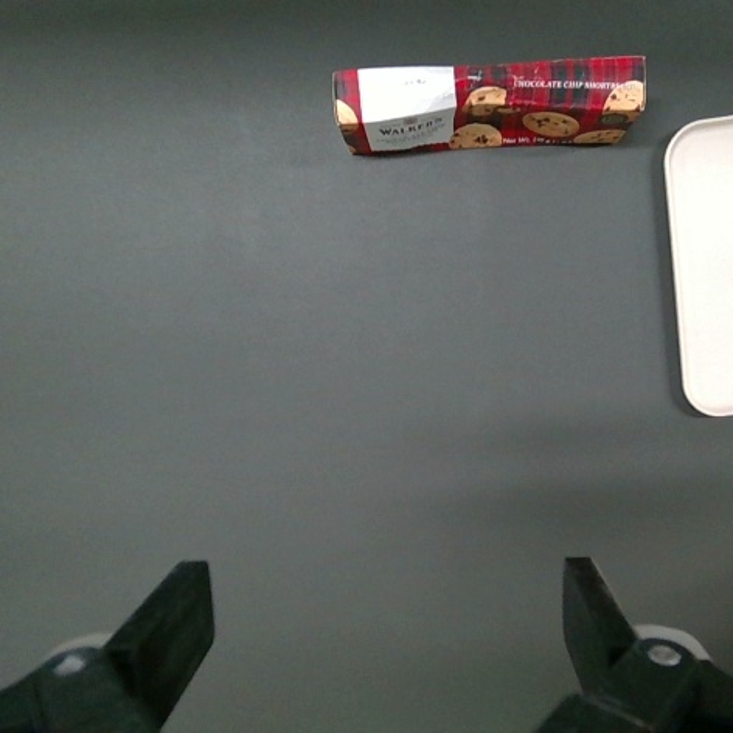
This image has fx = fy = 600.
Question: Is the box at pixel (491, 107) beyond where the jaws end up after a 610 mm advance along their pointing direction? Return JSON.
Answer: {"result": false}

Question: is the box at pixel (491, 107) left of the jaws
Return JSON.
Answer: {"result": false}

